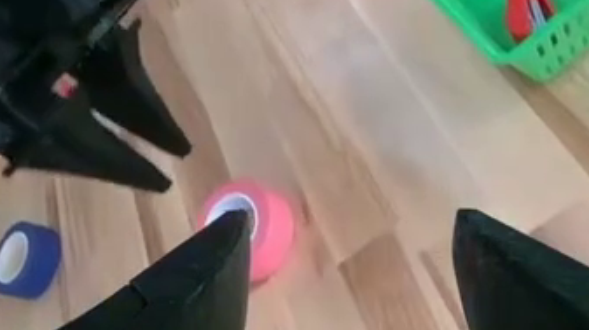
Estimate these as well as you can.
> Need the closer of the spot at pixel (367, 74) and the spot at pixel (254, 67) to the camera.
The spot at pixel (367, 74).
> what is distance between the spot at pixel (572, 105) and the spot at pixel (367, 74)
12.5 cm.
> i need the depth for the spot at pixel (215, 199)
35.7 cm.
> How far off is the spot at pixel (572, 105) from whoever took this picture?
27.1 cm.
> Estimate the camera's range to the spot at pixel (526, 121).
28.2 cm.
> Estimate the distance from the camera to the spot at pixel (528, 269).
7.8 cm.
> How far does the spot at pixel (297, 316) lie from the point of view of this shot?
32.5 cm.
